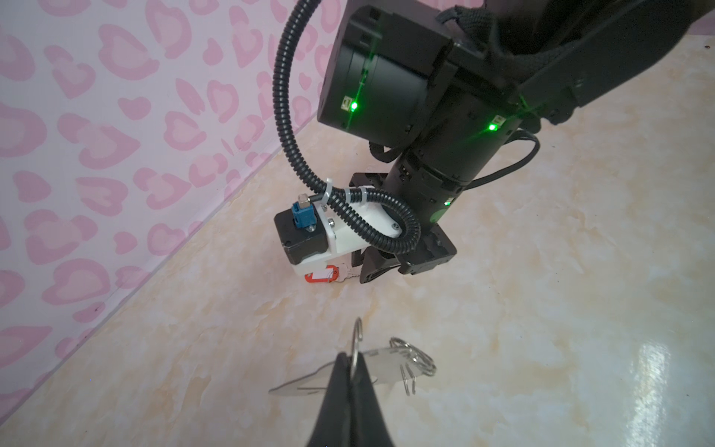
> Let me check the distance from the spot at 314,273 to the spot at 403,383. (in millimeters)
My estimate is 162 millimeters.
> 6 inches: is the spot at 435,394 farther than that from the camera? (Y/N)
Y.
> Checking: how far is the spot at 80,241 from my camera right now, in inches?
It's about 14.5 inches away.
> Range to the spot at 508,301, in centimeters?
26.9 centimeters, roughly.
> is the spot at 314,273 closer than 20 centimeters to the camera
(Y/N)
N.
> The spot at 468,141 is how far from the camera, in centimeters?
The camera is 15.6 centimeters from the spot at 468,141.
